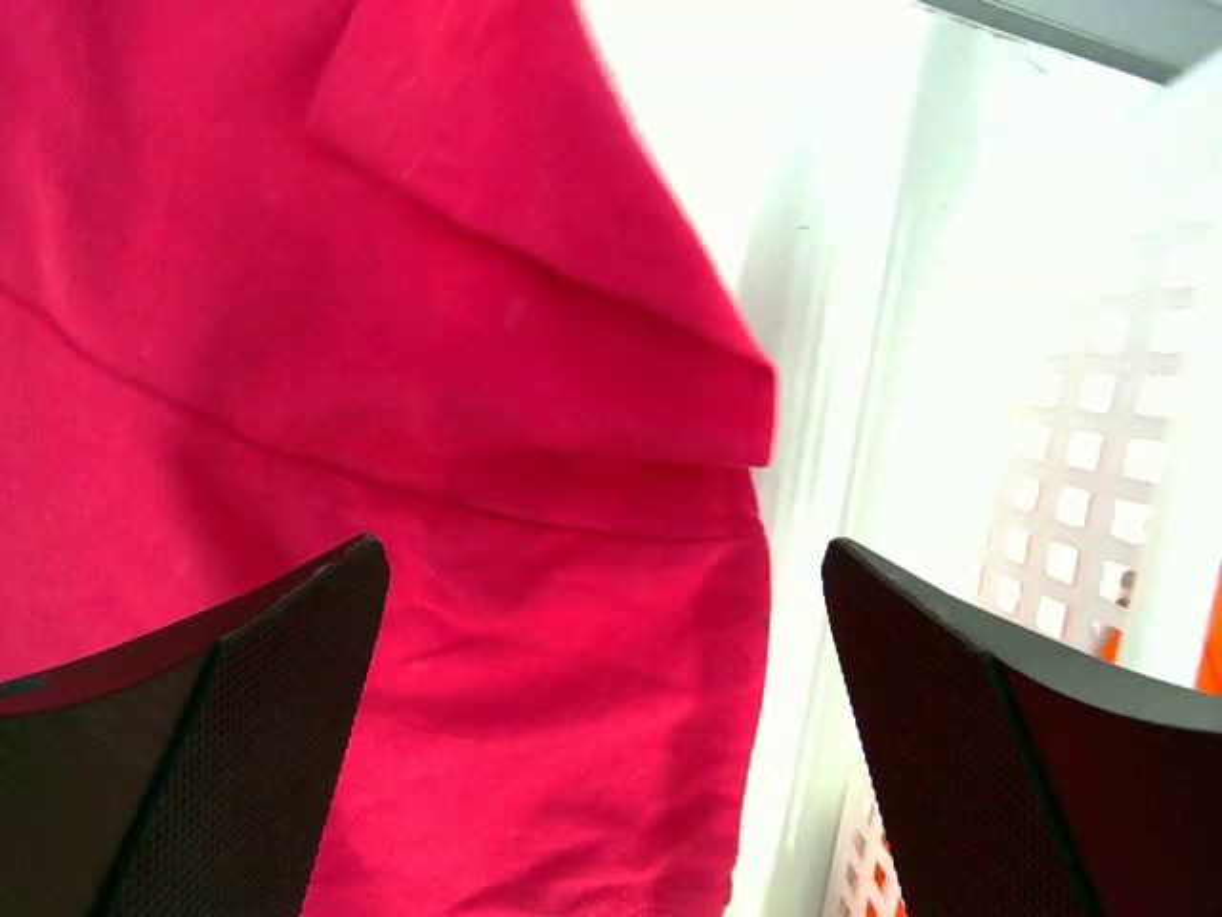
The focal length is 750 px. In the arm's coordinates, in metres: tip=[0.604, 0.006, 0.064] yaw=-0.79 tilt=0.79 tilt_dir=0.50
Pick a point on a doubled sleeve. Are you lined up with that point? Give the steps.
Doubled sleeve: at (573, 287)
Going straight down, the gripper lands at: (562, 514)
Error right in the image ~ 0.002 m
Error up in the image ~ 0.054 m
Image right, in the arm's axes = (cos(yaw), sin(yaw)) = (cos(-0.79), sin(-0.79)) = (0.704, -0.710)
Image up, in the arm's axes = (-sin(yaw), cos(yaw)) = (0.710, 0.704)
Move = error right * image right + error up * image up = 0.002 * (0.704, -0.710) + 0.054 * (0.710, 0.704) = (0.040, 0.037) m
Target = tip + move = (0.604, 0.006) + (0.040, 0.037) = (0.644, 0.043) m
Distance to move = sqrt(0.040**2 + 0.037**2) = 0.054 m
Lined up (within 0.02 m)? 0.054 >= 0.02, so no
